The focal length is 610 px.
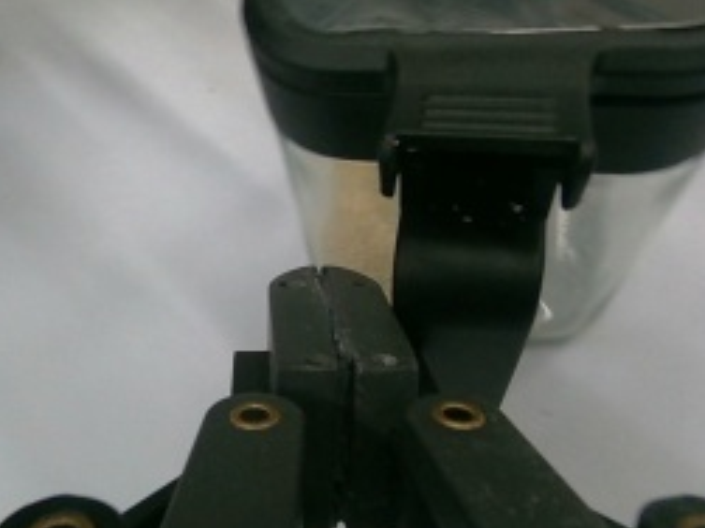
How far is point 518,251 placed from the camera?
0.088m

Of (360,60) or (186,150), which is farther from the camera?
(186,150)

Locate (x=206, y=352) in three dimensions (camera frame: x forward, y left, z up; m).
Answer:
(0.158, 0.039, -0.023)

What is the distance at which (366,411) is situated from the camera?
76 millimetres

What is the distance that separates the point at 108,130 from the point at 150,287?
2.66 inches

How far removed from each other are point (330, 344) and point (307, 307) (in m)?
0.010

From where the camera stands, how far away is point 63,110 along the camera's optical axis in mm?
209

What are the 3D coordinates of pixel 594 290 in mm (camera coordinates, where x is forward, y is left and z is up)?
(157, -58, -7)

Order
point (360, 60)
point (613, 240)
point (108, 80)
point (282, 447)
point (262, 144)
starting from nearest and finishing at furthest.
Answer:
point (282, 447) → point (360, 60) → point (613, 240) → point (262, 144) → point (108, 80)

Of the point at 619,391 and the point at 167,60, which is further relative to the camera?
the point at 167,60

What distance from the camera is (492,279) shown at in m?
0.082

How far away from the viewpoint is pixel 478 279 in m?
0.082

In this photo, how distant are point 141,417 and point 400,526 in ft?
0.313

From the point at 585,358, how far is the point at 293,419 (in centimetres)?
9.9

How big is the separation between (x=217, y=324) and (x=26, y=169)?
0.096 m

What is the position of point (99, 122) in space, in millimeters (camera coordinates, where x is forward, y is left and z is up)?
(204, 88, 49)

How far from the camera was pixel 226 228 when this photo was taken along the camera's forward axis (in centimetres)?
17.7

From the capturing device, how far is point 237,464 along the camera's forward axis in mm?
61

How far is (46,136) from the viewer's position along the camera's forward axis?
204 mm

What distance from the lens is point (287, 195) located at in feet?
0.593

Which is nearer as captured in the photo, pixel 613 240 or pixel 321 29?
pixel 321 29

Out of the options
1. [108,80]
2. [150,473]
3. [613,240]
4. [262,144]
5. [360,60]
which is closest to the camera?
[360,60]

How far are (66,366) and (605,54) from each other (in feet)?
0.474
